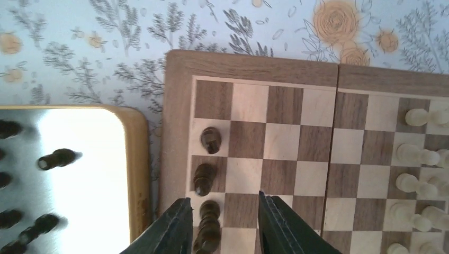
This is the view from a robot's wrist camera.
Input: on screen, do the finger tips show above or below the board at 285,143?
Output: below
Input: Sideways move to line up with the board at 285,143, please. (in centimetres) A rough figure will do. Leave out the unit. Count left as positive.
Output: -5
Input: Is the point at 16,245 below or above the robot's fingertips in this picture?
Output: below
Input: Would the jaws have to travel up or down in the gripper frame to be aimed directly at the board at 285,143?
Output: down
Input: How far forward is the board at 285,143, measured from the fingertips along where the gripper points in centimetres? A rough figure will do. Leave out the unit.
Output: 10
